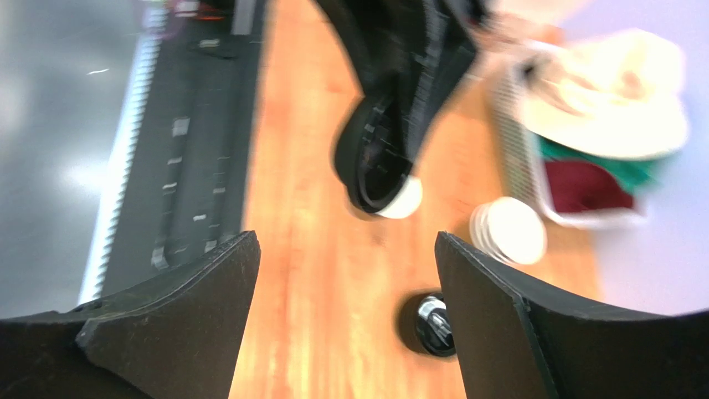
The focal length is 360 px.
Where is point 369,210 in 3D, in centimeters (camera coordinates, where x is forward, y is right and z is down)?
(20.8, 1.1, 0.7)

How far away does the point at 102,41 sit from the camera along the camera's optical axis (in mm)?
474

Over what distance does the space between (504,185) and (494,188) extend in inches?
1.11

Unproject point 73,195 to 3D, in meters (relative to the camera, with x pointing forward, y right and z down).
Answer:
(0.419, -0.327, -0.003)

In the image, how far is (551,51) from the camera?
667 millimetres

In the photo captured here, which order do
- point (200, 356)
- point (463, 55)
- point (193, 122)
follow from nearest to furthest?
point (200, 356) → point (463, 55) → point (193, 122)

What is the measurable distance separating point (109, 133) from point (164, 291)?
0.46 meters

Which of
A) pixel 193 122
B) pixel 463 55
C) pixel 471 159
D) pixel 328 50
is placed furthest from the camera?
pixel 471 159

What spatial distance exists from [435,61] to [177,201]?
0.39m

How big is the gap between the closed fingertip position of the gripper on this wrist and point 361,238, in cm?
40.0

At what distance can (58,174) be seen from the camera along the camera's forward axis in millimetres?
419

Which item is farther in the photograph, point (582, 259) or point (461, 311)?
point (582, 259)

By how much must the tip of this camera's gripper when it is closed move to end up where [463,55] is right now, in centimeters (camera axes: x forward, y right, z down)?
(5.5, 6.6, -9.9)

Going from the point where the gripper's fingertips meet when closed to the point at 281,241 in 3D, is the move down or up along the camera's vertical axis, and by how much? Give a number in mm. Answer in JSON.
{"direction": "down", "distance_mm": 44}

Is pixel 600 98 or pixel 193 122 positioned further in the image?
pixel 600 98

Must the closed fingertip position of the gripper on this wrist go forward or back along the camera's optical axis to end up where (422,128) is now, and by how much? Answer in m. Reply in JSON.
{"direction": "forward", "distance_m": 0.069}

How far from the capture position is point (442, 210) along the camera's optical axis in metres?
0.61

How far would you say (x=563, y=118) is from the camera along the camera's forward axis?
586 millimetres

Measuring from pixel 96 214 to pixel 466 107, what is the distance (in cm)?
62.8

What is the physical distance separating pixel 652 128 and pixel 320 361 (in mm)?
597

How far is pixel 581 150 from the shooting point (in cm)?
55.5

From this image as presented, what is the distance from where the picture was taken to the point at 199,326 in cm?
9.2

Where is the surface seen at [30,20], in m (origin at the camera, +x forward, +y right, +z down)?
(0.449, -0.405, -0.225)

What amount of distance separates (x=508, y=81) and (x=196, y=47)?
0.54m

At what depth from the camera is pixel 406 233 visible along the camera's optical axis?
1.892 feet

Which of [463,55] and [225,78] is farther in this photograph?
[225,78]

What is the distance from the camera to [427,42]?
0.17 meters
